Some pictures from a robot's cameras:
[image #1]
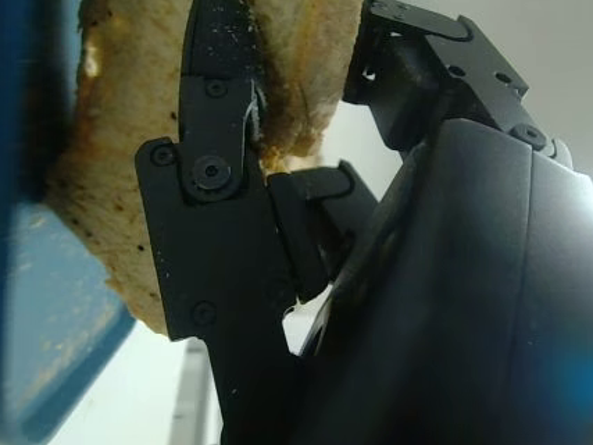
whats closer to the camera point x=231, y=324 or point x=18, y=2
point x=231, y=324
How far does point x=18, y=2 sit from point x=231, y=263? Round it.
10 cm
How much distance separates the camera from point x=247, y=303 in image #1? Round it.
7 cm
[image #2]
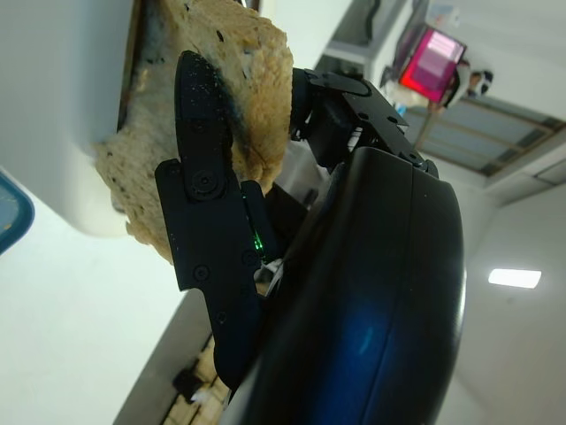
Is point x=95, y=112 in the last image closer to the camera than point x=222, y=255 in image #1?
no
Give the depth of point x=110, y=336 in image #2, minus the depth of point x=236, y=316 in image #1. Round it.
39 cm
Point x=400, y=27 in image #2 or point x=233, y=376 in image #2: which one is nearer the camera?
point x=233, y=376 in image #2
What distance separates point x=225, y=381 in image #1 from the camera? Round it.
7 cm
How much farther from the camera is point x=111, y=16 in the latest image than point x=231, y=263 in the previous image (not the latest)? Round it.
3 cm
